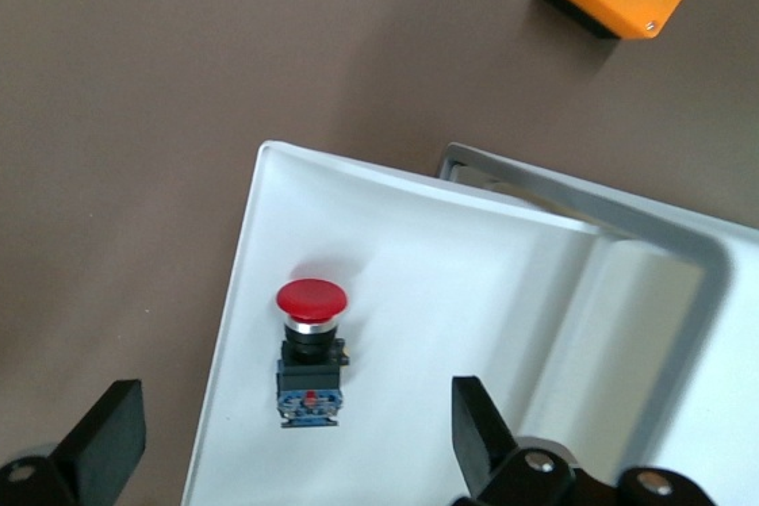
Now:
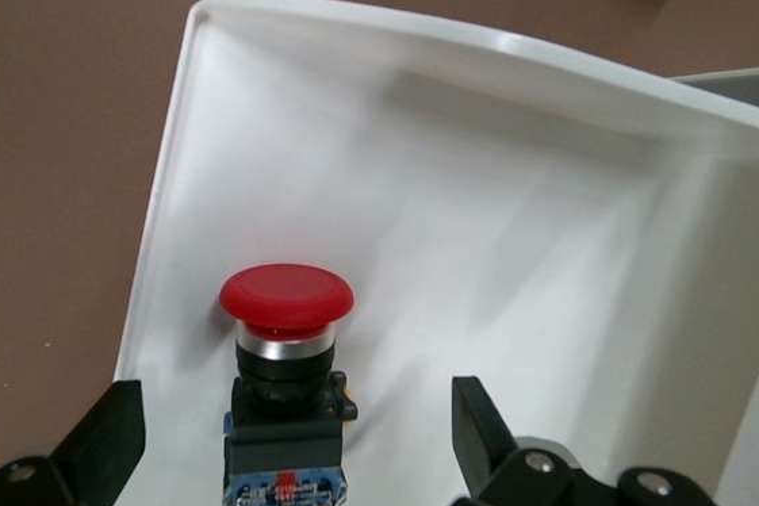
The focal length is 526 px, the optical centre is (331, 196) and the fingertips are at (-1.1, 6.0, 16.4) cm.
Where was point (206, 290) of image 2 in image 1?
[268, 293]
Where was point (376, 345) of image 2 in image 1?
[363, 324]
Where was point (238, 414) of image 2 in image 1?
[285, 360]
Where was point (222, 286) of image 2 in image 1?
[277, 293]
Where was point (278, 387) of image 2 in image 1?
[306, 347]
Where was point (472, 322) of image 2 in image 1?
[422, 312]
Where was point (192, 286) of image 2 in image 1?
[260, 290]
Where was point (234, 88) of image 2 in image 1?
[285, 184]
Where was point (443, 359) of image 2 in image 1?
[404, 331]
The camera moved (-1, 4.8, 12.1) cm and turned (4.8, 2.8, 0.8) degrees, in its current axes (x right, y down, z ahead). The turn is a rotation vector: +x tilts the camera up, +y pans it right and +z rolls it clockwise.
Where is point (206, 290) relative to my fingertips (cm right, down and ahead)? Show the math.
Match in image 1: (268, 293)
Lens distortion: small
Without the rotation = (268, 293) rotated by (-4.8, -2.8, -0.8) degrees = (242, 341)
Parallax in y = 341 − 290 = 51 px
Pixels from centre = 341 − 196 = 145 px
Depth = (focal length × move down − pixels from centre × move ahead) ÷ parallax = (526 × 4.8 − 145 × 12.1) ÷ 51 = (2524.8 − 1754.5) ÷ 51 = 770.3 ÷ 51 = 15.1 cm
Right of the camera = (x − centre x) × depth ÷ focal length = (206 − 331) × 15.1 ÷ 526 = -3.6 cm
Down from the camera = (y − centre y) × depth ÷ focal length = (290 − 196) × 15.1 ÷ 526 = 2.7 cm
From the fingertips = (right, down, depth) − fingertips = (-3.6, 2.7, 15.1) − (-1.1, 6.0, 16.4) = (-2.5, -3.3, -1.3) cm
Between the fingers? no
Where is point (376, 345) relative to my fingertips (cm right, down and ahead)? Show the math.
Match in image 1: (363, 324)
Lens distortion: small
Without the rotation = (363, 324) rotated by (-4.8, -2.8, -0.8) degrees = (340, 371)
Parallax in x = 340 − 376 = -36 px
Pixels from centre = 340 − 331 = 9 px
Depth = (focal length × move right − pixels from centre × move ahead) ÷ parallax = (526 × (-1) − 9 × 12.1) ÷ (-36) = (-526 − 108.9) ÷ (-36) = -634.9 ÷ (-36) = 17.6 cm
Right of the camera = (x − centre x) × depth ÷ focal length = (376 − 331) × 17.6 ÷ 526 = 1.5 cm
Down from the camera = (y − centre y) × depth ÷ focal length = (345 − 196) × 17.6 ÷ 526 = 5.0 cm
From the fingertips = (right, down, depth) − fingertips = (1.5, 5.0, 17.6) − (-1.1, 6.0, 16.4) = (2.6, -1.0, 1.2) cm
Between the fingers? maybe
